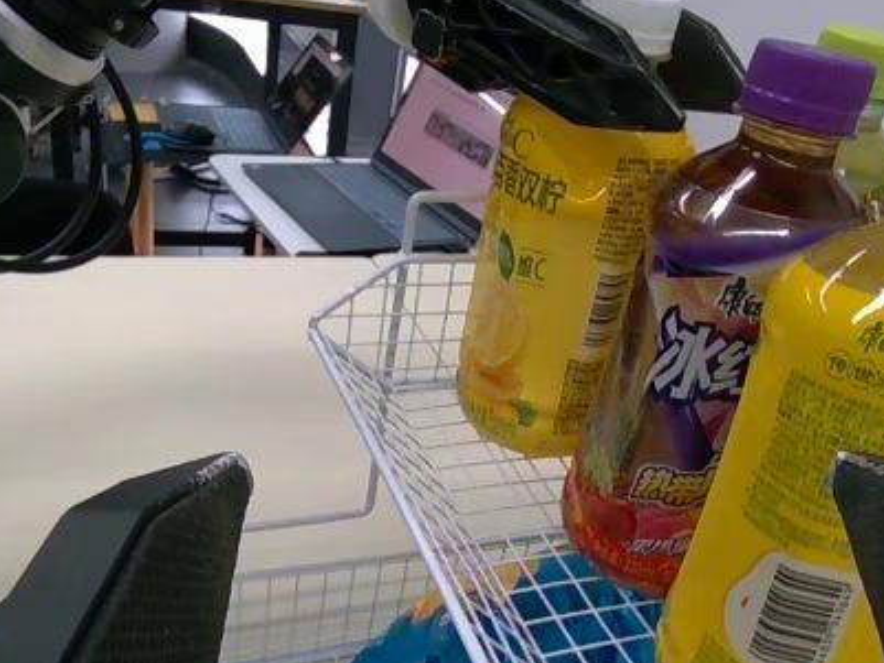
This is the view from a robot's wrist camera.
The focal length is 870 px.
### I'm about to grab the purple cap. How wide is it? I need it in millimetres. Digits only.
17

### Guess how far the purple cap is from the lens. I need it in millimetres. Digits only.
190

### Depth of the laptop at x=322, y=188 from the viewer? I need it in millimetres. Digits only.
1278

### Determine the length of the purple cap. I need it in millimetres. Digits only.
26

